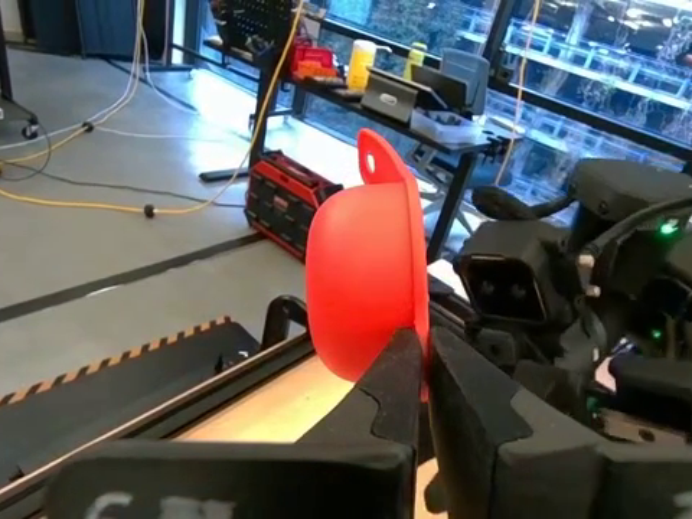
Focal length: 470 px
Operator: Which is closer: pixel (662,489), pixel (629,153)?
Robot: Pixel (662,489)
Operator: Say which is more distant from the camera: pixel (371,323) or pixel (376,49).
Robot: Pixel (376,49)
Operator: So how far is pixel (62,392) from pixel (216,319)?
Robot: Roughly 0.57 m
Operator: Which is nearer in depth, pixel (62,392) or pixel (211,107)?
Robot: Pixel (62,392)
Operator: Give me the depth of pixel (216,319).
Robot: Roughly 1.82 m
